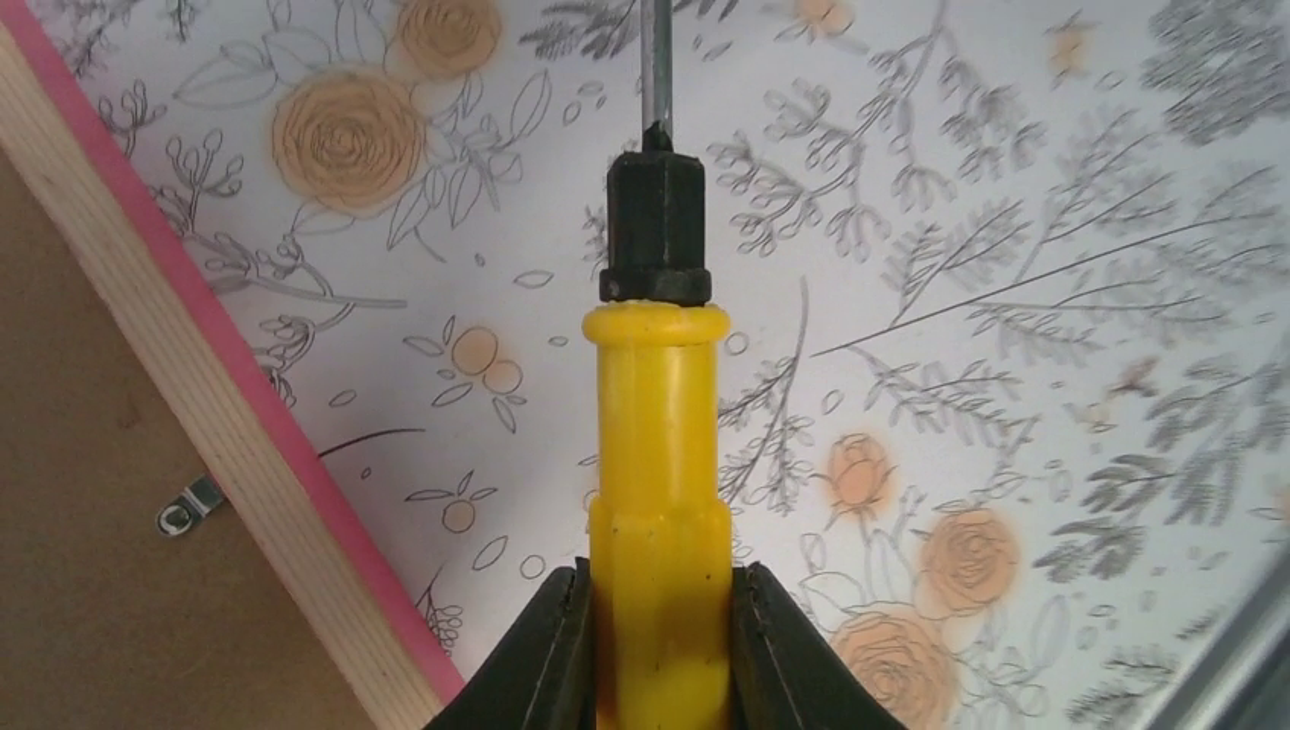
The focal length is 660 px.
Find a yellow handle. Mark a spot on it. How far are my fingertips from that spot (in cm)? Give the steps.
Where the fingertips would meet: pixel (660, 601), depth ≈ 9.5 cm
Yellow handle: pixel (660, 516), depth ≈ 7.8 cm
Forward = object depth - fingertip depth = 7.8 - 9.5 = -1.7 cm
Right of the fingertips ≈ 0.0 cm
Down from the fingertips ≈ -1.6 cm
Total distance = √(forward² + right² + down²) = √((-1.7)² + 0.0² + (-1.6)²) = 2.3 cm
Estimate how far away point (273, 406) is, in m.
0.158
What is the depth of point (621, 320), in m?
0.077
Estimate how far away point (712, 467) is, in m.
0.082
